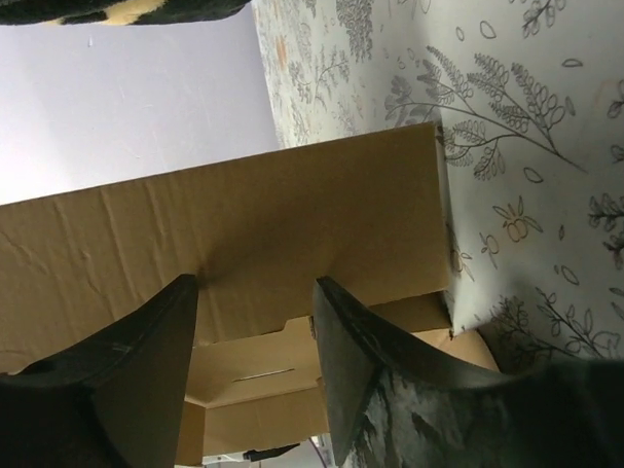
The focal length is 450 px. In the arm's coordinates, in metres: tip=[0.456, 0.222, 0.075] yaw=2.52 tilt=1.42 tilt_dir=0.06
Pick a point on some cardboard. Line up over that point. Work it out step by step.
Cardboard: at (42, 266)
Spot straight below the gripper: (254, 280)
Error right in the image: about -0.019 m
Error up in the image: about 0.004 m
Image right, in the arm's axes = (cos(yaw), sin(yaw)) = (cos(2.52), sin(2.52)) = (-0.813, 0.582)
Image up, in the arm's axes = (-sin(yaw), cos(yaw)) = (-0.582, -0.813)
Move = error right * image right + error up * image up = -0.019 * (-0.813, 0.582) + 0.004 * (-0.582, -0.813) = (0.013, -0.014) m
Target = tip + move = (0.456, 0.222) + (0.013, -0.014) = (0.469, 0.208) m
Length of the move = sqrt(0.013^2 + (-0.014)^2) = 0.019 m
Lined up before the move (within 0.02 m)? 0.019 < 0.02, so yes
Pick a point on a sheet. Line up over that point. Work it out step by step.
Sheet: at (539, 59)
Spot straight below the gripper: (254, 280)
Error right in the image: about -0.038 m (measured parallel to the ground, though from here the point appears right of the landing spot)
Error up in the image: about 0.059 m
Image right, in the arm's axes = (cos(yaw), sin(yaw)) = (cos(2.52), sin(2.52)) = (-0.813, 0.582)
Image up, in the arm's axes = (-sin(yaw), cos(yaw)) = (-0.582, -0.813)
Move = error right * image right + error up * image up = -0.038 * (-0.813, 0.582) + 0.059 * (-0.582, -0.813) = (-0.003, -0.070) m
Target = tip + move = (0.456, 0.222) + (-0.003, -0.070) = (0.453, 0.152) m
Length of the move = sqrt((-0.003)^2 + (-0.070)^2) = 0.070 m
Lined up before the move (within 0.02 m)? 0.070 >= 0.02, so no
